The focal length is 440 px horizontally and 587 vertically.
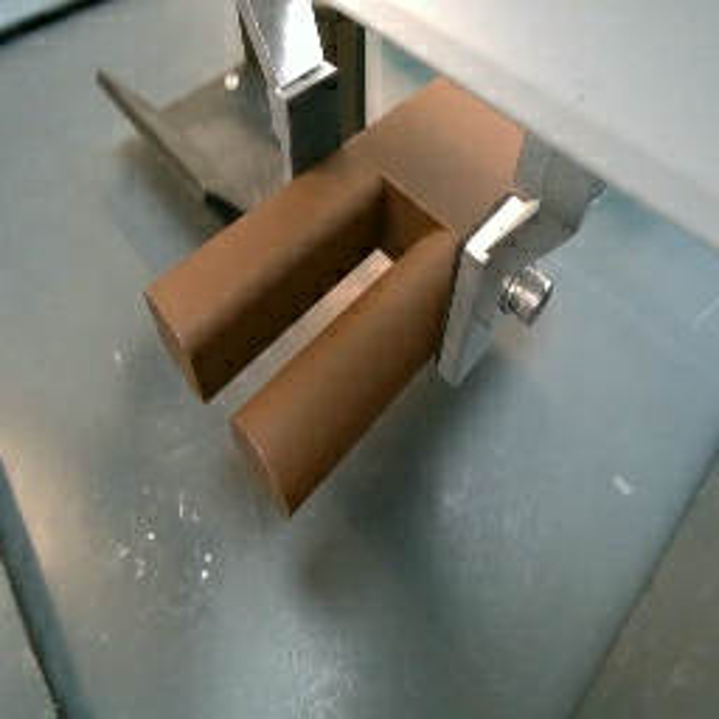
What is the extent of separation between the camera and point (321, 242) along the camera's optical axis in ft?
0.468

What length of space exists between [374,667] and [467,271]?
10.1cm

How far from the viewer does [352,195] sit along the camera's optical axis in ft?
0.492

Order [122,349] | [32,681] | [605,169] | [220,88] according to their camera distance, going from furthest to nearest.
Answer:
[220,88], [122,349], [32,681], [605,169]

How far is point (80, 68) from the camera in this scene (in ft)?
1.089

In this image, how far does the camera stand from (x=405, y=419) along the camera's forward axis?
186 millimetres

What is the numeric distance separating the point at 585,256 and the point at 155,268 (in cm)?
22.5

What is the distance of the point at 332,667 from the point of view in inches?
5.69

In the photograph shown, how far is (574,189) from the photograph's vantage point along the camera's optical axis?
0.320 ft

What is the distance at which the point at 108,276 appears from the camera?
23.0 centimetres

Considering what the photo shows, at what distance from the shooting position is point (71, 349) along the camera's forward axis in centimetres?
20.9

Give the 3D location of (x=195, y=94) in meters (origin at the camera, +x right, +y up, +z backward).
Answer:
(-0.106, 0.136, -0.296)

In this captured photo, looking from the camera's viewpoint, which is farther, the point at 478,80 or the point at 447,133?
the point at 447,133

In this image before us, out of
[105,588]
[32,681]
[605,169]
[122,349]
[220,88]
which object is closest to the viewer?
[605,169]

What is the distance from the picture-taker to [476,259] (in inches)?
4.23

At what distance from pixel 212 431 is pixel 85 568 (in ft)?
0.192

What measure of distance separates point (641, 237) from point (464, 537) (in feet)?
0.540

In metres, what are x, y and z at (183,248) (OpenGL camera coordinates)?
(-0.091, 0.046, -0.238)

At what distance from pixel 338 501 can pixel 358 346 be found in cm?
6.7

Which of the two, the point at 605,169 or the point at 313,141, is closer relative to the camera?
the point at 605,169

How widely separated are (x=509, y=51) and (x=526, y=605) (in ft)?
0.444

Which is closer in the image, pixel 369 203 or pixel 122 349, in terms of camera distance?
pixel 369 203

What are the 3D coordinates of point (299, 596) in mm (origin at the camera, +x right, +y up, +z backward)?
(-18, -62, -155)
